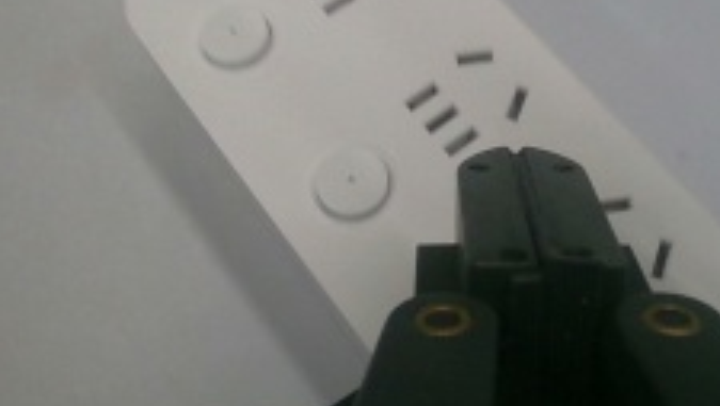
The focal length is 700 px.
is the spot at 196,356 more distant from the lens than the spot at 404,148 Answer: Yes
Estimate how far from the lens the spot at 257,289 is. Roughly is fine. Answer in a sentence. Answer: The spot at 257,289 is at a depth of 16 centimeters.
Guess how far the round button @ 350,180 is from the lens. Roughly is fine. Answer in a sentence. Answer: Along the camera's viewing axis, the round button @ 350,180 is 14 centimeters out.
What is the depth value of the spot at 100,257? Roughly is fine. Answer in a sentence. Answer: Along the camera's viewing axis, the spot at 100,257 is 17 centimeters out.
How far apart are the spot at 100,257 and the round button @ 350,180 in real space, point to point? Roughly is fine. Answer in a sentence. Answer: The spot at 100,257 and the round button @ 350,180 sit about 7 centimeters from each other.
